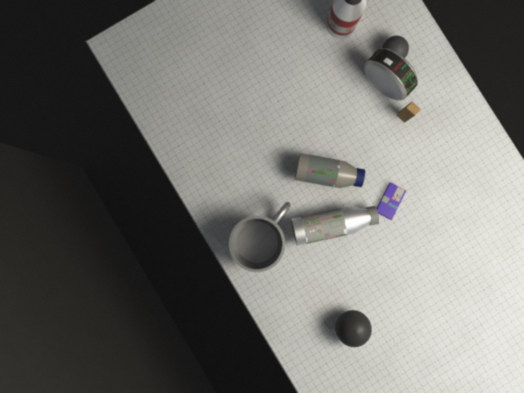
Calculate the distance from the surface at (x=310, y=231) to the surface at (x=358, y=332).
Roughly 0.167 m
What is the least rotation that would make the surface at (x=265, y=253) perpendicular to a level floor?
Roughly 90°
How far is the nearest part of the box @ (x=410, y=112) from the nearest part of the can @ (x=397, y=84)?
Roughly 0.010 m
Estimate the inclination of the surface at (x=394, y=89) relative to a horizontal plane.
Roughly 90°
